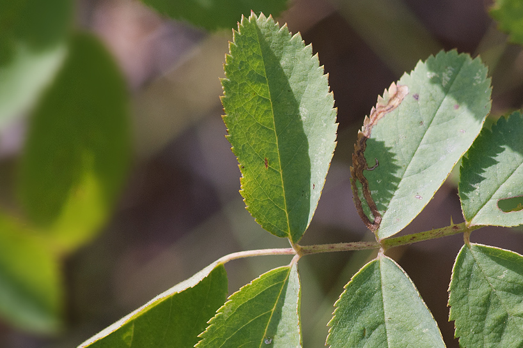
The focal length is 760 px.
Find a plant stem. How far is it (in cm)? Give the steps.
Location: (353, 246)
Opposite edges: (215, 262), (478, 227)
Apparent size = sqrt((478 - 215)**2 + (262 - 227)**2) = 265 px
Actual size ~ 2.8 cm
Distance from the camera = focal length * actual size / apparent size = 760 * 2.8 / 265 = 8.0 cm
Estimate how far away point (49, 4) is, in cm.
11.0
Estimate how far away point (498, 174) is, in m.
0.078
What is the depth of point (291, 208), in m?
0.080
